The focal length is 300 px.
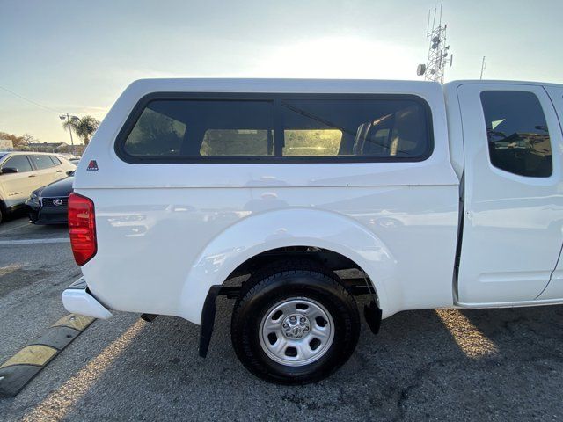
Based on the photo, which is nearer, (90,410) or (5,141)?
(90,410)

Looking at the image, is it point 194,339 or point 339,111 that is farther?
point 194,339

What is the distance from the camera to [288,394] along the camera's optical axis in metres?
2.10

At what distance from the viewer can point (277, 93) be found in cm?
208

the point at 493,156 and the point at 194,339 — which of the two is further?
the point at 194,339

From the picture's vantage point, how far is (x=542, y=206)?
212cm

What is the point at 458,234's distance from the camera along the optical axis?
210 centimetres

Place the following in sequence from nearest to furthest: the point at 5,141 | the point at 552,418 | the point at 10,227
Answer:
the point at 552,418 → the point at 10,227 → the point at 5,141

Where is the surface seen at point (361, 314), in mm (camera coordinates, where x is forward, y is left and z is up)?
(3092, -842, -1081)

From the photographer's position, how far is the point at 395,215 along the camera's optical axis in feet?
6.64

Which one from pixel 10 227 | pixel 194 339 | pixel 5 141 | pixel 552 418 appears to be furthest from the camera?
pixel 5 141

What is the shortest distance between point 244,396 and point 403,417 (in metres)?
1.06

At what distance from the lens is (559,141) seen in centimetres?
221

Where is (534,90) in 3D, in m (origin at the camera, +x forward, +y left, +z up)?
(2.25, -1.93, 0.92)

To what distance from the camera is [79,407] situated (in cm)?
200

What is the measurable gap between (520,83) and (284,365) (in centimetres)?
279

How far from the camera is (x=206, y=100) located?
6.82 feet

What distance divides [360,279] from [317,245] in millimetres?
835

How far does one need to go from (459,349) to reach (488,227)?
44.5 inches

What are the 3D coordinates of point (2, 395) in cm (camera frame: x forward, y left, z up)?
(209, 197, -130)

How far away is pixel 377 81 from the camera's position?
2.14m

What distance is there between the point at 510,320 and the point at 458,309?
436mm

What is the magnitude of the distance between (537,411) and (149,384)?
2.63 metres
